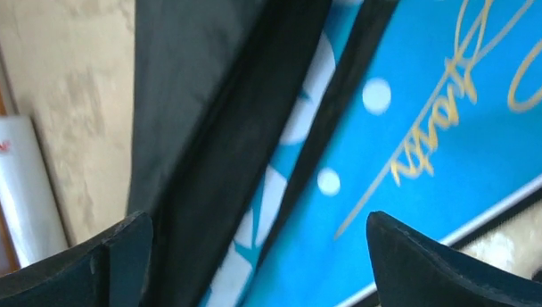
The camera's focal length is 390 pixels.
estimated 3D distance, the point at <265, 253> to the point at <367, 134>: 12.3 cm.
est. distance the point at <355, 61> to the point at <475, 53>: 6.2 cm.
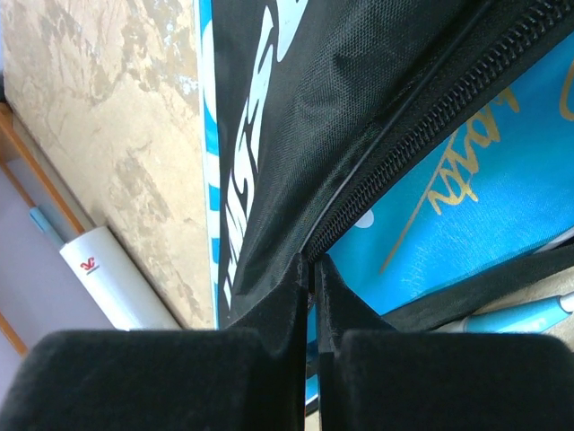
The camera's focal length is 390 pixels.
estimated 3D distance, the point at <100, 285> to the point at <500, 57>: 52.8 cm.
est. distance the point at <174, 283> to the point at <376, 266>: 33.5 cm.
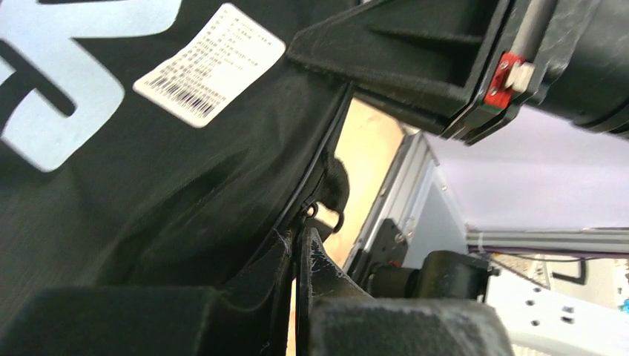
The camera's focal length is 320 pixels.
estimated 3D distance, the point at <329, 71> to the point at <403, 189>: 40.9 cm.
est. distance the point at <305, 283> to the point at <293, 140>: 7.5 cm.
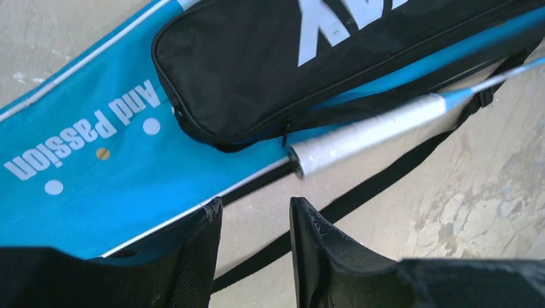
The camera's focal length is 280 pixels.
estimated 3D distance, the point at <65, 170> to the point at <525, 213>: 53.2 cm.
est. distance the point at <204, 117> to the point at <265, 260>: 14.5 cm.
